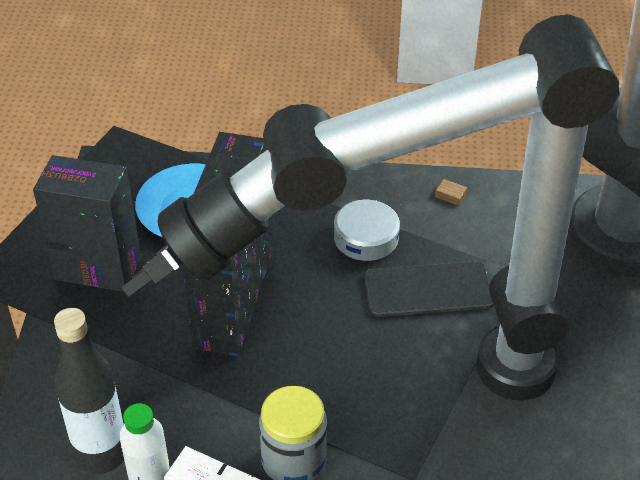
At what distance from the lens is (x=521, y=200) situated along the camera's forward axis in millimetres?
1174

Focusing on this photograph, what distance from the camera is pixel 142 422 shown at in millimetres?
1205

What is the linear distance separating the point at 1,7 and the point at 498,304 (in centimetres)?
233.1

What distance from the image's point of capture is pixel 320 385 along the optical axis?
137.3 centimetres

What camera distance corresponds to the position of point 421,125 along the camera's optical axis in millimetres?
1073

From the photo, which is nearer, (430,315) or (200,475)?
(200,475)

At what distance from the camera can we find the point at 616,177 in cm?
141.7

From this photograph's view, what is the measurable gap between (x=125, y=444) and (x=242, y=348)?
23.3 cm

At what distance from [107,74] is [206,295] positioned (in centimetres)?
182.6

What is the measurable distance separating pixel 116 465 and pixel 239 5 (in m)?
2.150

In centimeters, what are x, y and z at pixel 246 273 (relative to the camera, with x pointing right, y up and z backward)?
(-8.6, -3.9, -137.3)

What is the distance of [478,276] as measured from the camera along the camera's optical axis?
1480mm

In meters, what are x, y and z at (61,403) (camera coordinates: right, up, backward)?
(-0.268, -0.169, -1.212)

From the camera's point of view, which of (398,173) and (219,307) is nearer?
(219,307)

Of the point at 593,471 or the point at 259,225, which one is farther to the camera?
the point at 593,471

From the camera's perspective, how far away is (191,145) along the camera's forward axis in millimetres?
2849

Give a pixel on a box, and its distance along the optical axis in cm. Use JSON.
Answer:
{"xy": [88, 222], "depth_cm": 138.8}

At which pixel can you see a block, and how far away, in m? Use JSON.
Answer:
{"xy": [451, 192], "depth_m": 1.578}

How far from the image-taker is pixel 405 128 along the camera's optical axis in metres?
1.077
